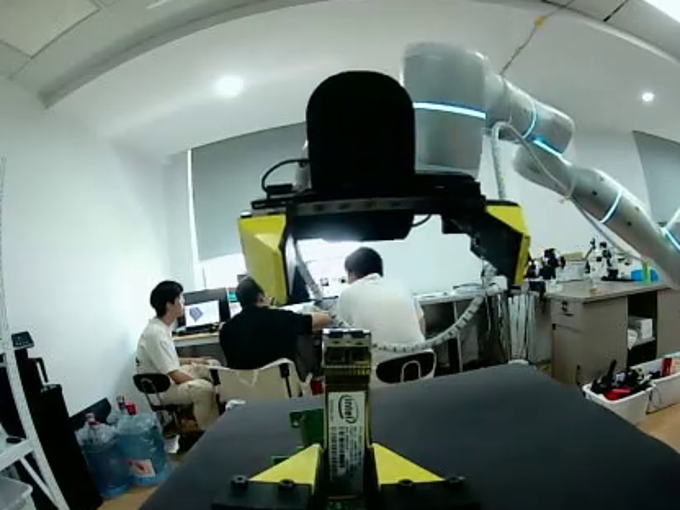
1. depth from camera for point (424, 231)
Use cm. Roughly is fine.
Approx. 307 cm
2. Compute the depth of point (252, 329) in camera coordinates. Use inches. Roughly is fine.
Approx. 74 in
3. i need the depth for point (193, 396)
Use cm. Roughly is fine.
Approx. 172 cm
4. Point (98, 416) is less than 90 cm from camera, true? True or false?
False
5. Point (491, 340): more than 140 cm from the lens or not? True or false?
True
